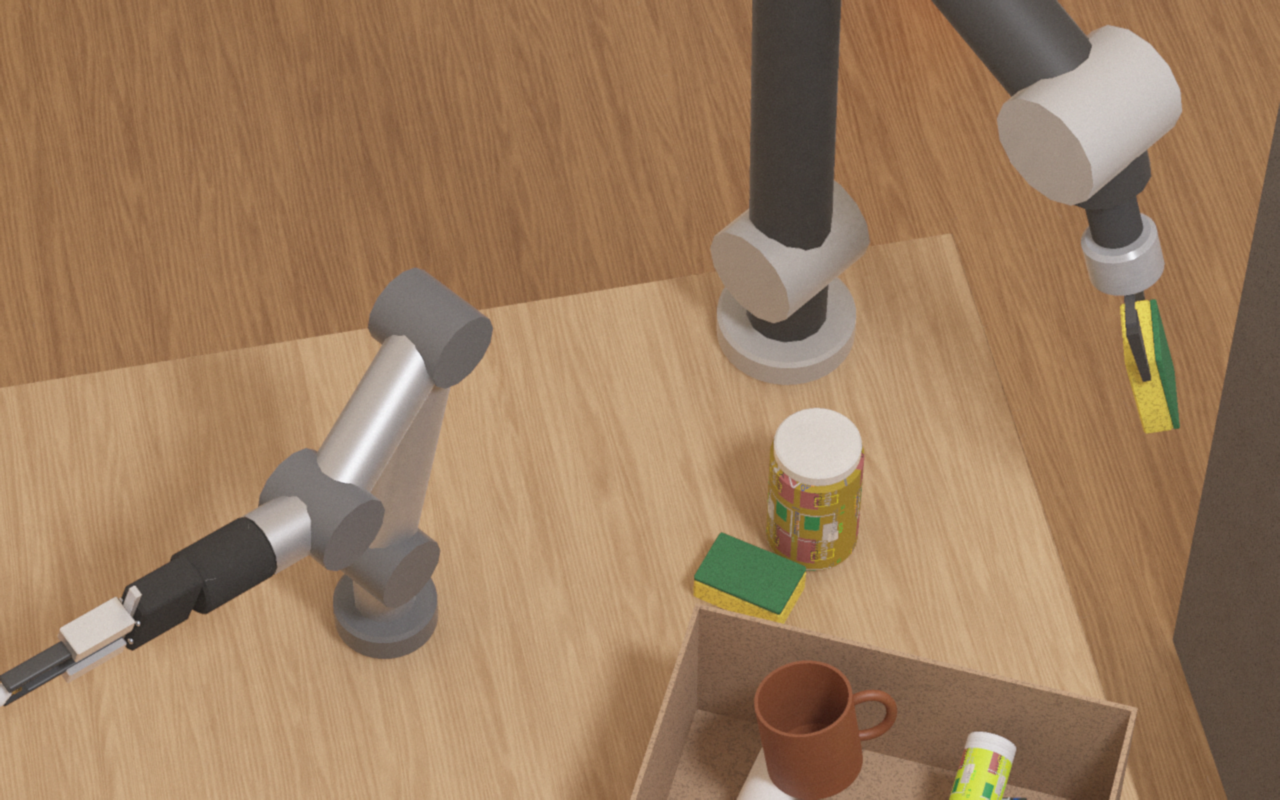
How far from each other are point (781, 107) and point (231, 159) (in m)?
1.72

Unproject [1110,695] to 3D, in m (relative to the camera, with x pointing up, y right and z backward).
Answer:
(-0.349, 0.556, -4.697)

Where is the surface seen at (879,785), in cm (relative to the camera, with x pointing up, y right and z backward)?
(-35.0, 21.8, -361.1)

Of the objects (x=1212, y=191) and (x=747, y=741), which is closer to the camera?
(x=747, y=741)

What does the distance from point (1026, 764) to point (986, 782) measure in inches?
4.45

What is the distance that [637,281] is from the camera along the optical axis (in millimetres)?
5070

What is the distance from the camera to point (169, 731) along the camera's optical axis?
3648 millimetres

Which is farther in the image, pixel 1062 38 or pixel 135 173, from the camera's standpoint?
pixel 135 173

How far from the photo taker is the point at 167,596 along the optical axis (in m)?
3.29

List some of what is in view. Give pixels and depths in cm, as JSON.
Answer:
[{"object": "mug", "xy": [814, 728], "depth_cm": 355.1}]

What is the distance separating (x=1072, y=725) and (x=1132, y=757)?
1163 mm

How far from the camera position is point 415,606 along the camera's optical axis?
368.9 cm

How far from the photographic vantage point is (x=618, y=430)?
3.85 meters

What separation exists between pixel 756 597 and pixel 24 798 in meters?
0.70

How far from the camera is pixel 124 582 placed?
3746 mm

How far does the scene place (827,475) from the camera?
363.6cm

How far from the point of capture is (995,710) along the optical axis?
11.556 ft
